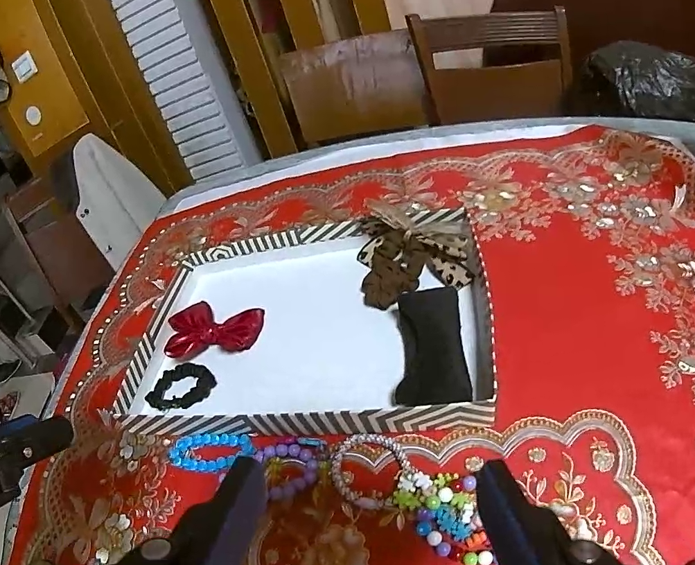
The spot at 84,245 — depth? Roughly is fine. 104 cm.
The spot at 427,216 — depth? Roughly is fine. 43 cm.
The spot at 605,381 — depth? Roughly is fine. 27 cm.
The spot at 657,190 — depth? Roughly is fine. 43 cm.
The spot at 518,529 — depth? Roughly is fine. 7 cm.
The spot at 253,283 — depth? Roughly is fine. 47 cm.
